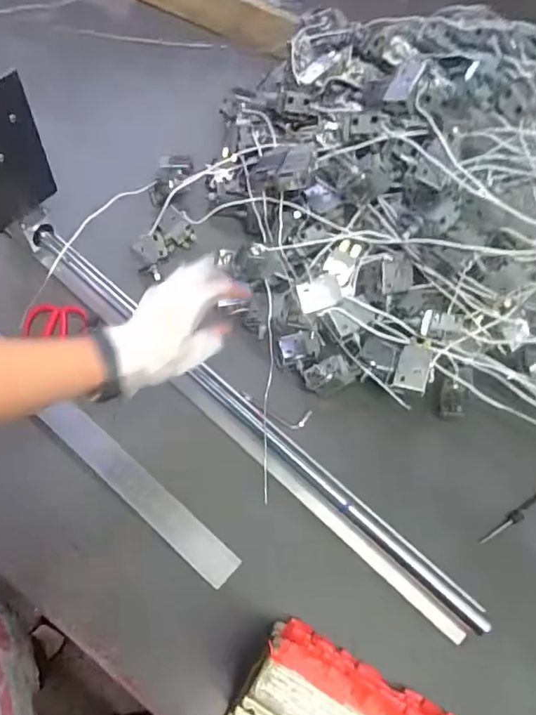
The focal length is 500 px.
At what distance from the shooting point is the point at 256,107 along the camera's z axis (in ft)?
2.34

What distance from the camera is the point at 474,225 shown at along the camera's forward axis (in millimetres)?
562

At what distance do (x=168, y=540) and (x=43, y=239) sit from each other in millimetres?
406

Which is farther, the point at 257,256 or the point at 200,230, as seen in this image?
the point at 200,230

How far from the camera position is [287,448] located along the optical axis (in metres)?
0.52

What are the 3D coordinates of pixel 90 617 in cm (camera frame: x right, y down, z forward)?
(-17.1, 25.0, 43.0)

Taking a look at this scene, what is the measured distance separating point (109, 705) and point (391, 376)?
0.97 m

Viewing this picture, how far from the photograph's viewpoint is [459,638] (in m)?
0.46

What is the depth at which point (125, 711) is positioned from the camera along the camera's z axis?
0.96 m

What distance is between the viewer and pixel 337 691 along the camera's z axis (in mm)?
331

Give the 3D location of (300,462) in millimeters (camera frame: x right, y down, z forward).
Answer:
(29, 113, 513)

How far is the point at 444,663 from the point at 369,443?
226mm

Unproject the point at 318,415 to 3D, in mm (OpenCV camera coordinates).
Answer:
(51, 73, 581)

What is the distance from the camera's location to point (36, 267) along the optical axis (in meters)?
0.69

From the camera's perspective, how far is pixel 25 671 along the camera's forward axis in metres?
0.41

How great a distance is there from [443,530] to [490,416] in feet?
0.43

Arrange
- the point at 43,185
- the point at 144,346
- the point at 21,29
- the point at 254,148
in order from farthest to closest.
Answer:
the point at 21,29 > the point at 254,148 > the point at 43,185 > the point at 144,346

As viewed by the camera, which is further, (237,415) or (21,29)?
(21,29)

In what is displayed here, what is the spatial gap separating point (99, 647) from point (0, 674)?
89 mm

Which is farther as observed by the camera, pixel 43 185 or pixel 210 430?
pixel 210 430

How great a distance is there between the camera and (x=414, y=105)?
0.61 m

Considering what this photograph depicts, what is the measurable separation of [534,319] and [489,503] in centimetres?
19.4

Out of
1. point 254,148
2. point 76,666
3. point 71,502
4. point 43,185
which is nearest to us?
point 71,502
